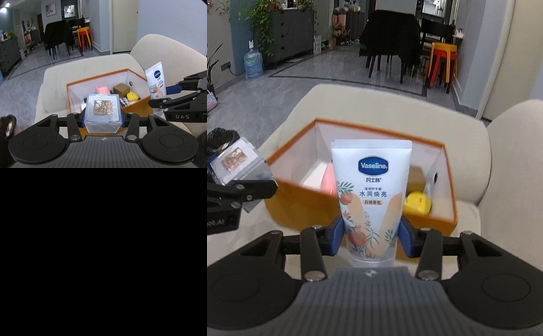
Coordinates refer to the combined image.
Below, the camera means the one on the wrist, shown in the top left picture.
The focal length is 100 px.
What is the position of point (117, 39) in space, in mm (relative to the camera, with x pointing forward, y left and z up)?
(1741, -256, 930)

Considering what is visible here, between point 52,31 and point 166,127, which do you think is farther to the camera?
point 52,31

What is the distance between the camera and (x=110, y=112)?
4.18 inches

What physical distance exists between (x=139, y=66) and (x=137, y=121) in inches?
20.64

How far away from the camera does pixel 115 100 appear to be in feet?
0.382

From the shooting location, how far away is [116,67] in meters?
0.518

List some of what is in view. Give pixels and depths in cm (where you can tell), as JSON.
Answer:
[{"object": "orange box", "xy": [137, 108], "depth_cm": 25.4}, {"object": "clear plastic cube", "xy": [103, 109]}, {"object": "brown block", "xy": [121, 88], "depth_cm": 40.7}, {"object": "tube", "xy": [157, 84], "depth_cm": 14.3}]

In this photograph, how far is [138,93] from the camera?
0.400 m

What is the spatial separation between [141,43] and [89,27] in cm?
199.8

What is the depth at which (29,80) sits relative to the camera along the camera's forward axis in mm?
1253

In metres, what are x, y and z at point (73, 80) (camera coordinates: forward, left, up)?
(0.439, 0.146, 0.031)

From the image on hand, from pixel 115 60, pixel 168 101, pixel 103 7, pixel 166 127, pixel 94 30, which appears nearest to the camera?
pixel 166 127

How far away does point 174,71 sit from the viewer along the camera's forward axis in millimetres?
367

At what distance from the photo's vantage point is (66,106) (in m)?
0.400

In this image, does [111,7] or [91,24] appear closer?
[111,7]

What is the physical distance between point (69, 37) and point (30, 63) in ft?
4.038

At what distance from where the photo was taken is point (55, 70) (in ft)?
1.584

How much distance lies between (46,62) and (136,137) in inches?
85.40
